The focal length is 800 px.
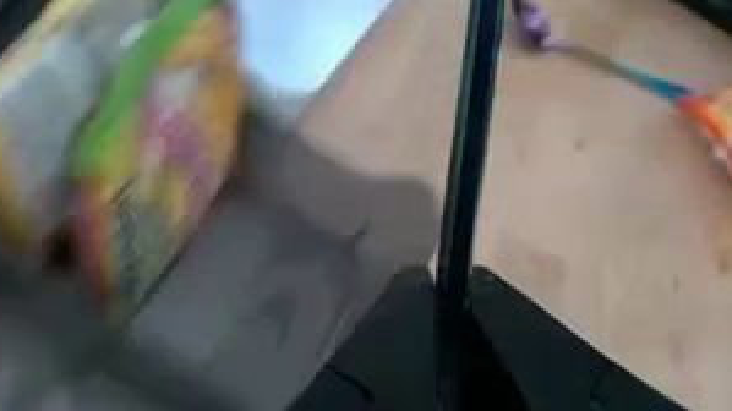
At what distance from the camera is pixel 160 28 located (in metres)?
0.306

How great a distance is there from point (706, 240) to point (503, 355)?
52.6cm

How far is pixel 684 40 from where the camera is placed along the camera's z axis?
2.083ft

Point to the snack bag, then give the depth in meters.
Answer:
(145, 135), 0.306 meters

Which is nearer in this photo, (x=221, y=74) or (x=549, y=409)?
(x=549, y=409)

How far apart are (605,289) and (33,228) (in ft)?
1.121

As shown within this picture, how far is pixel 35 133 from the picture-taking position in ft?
0.989

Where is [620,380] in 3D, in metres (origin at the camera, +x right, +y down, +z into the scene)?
(0.023, 0.016, 0.073)

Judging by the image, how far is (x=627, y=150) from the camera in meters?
0.563

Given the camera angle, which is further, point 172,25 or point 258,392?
point 258,392

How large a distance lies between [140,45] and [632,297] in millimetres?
354

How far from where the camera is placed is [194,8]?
321 millimetres

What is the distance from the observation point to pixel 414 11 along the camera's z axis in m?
0.544

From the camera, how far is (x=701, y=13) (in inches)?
25.73

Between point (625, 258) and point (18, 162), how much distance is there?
37.8 cm

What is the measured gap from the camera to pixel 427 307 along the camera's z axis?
0.300 feet

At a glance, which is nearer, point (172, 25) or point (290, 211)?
point (172, 25)

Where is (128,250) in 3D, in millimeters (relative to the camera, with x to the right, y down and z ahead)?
(-99, 18, 331)
